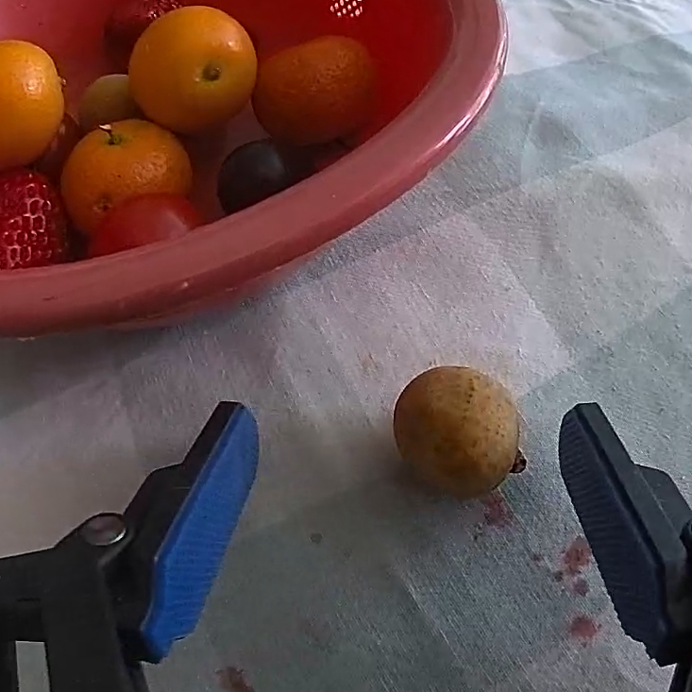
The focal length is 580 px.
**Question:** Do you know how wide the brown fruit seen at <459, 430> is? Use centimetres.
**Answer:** 2.5 centimeters.

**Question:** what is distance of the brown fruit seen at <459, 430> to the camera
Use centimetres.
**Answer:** 10.7 centimeters.

